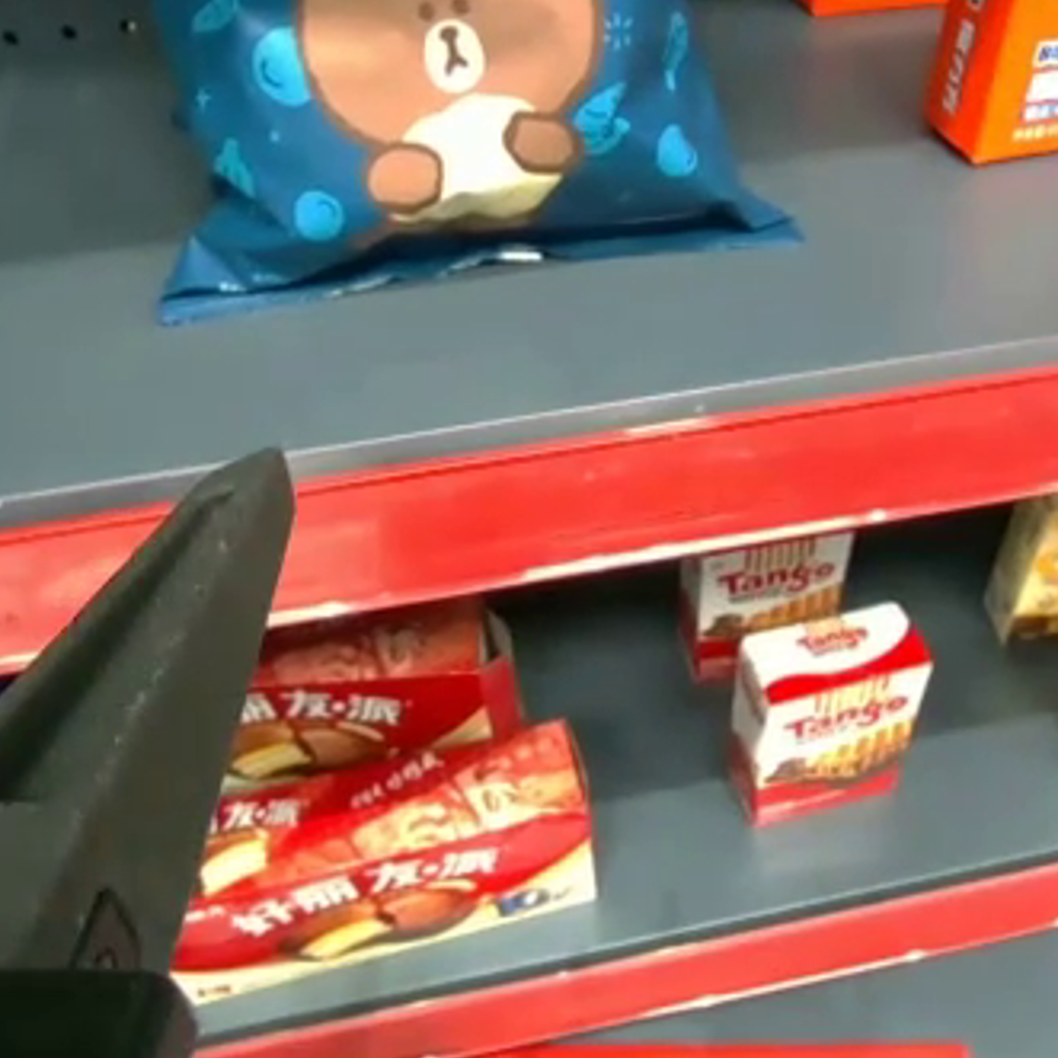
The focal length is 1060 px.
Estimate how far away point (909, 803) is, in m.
0.676
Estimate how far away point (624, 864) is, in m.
0.649
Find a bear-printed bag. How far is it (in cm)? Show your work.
Position in the image: (455, 119)
Opposite edges: (192, 133), (716, 113)
Size in pixels = sqrt((716 - 192)^2 + (133 - 113)^2) = 524 px
Physical size ≈ 16.8 cm
Distance = focal length * physical size / size in pixels = 1060 * 16.8 / 524 = 34.0 cm
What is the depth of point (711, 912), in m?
0.632
